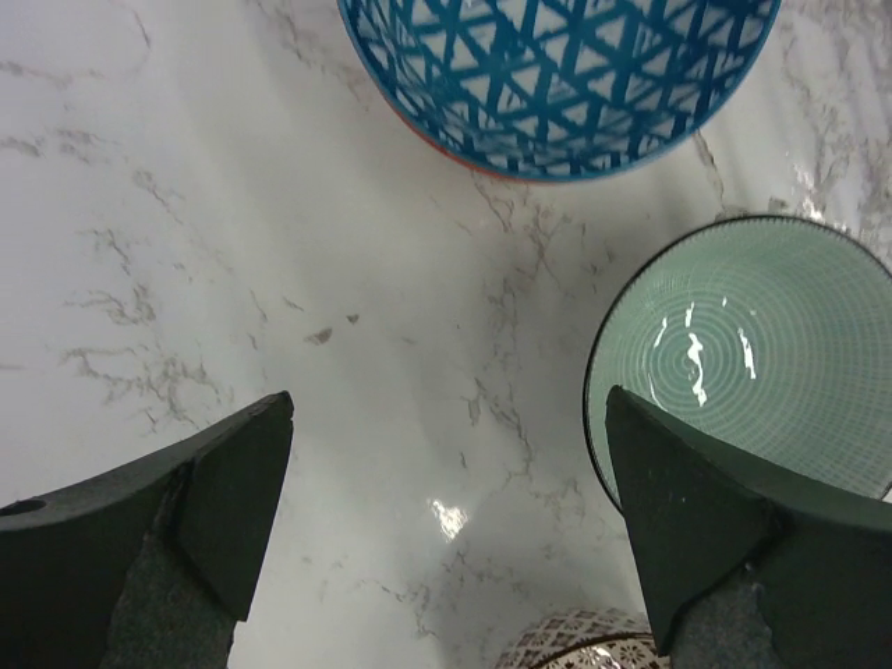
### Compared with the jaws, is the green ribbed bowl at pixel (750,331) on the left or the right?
right

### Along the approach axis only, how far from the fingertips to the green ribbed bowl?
5.4 cm

